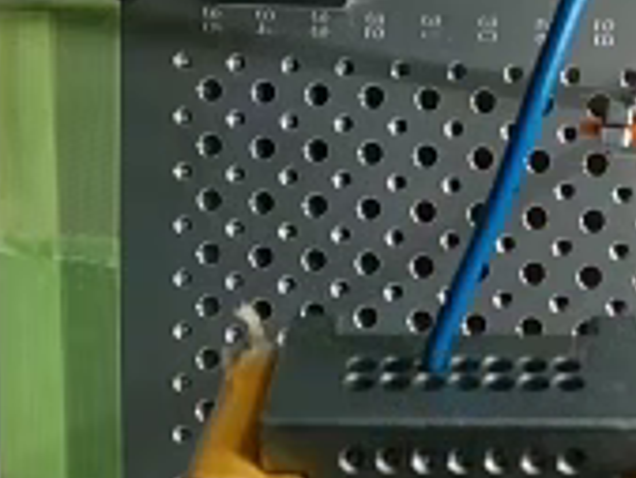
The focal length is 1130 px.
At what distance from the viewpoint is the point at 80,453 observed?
17.69 inches

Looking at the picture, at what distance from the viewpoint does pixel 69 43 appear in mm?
426

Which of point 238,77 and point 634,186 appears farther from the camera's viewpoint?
point 238,77

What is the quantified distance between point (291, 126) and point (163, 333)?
9.2 cm

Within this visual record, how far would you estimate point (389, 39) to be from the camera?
0.396 metres

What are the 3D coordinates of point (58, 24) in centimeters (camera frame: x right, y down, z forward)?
(-9.4, -7.8, 42.6)

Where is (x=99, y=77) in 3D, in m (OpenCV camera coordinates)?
(-0.079, -0.059, 0.425)

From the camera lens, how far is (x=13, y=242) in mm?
444

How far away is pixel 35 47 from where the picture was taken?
0.430 meters

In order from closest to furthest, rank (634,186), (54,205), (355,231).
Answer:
(634,186), (355,231), (54,205)

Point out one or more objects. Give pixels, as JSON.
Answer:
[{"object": "blue cable", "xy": [524, 141]}, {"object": "dark grey connector", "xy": [464, 389]}]

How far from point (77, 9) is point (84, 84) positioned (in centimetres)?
2.7

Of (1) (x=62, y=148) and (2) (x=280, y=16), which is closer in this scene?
(2) (x=280, y=16)

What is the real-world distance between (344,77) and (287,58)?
22 millimetres

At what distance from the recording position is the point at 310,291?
0.417 metres

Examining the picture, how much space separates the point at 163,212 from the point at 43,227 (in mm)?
48

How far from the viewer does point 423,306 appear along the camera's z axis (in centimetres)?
40.8

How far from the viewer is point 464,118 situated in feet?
1.289
